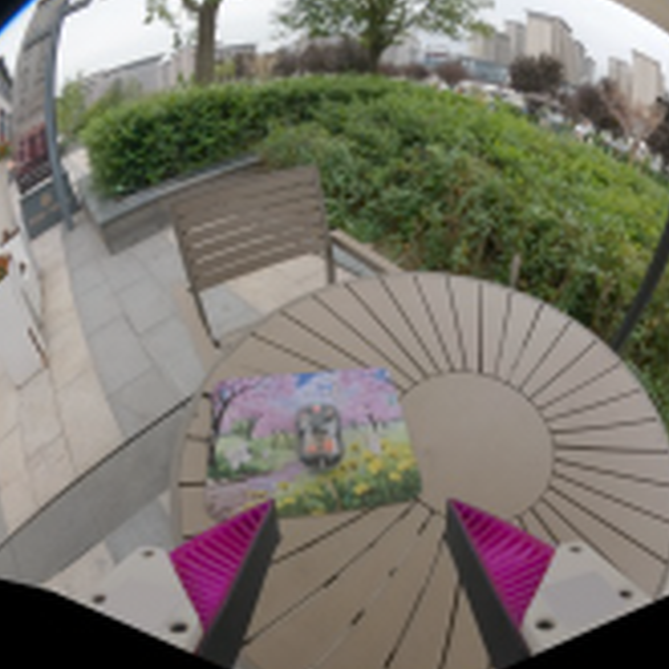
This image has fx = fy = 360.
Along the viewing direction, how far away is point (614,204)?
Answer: 1.610 metres.
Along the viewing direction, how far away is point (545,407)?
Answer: 0.490 metres.
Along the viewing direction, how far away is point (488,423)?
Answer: 0.472 metres.
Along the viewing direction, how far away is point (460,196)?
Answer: 1.968 metres.
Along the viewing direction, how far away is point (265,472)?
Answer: 0.418 metres.
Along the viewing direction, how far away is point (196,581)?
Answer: 0.083 metres.
